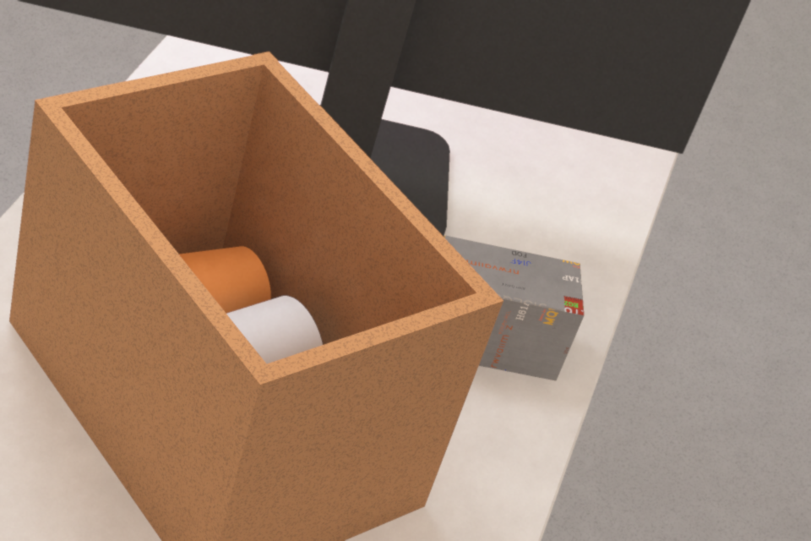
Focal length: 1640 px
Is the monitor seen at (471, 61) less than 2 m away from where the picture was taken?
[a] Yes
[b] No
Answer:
[a]
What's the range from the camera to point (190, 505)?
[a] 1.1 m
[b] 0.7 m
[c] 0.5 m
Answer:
[a]
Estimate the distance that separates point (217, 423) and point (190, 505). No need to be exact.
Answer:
0.1 m
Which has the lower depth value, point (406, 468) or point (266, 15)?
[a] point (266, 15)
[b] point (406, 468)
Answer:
[b]
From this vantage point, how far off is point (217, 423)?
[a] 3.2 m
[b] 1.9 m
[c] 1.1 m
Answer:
[c]
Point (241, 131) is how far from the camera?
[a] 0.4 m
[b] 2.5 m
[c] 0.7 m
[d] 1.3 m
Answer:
[d]
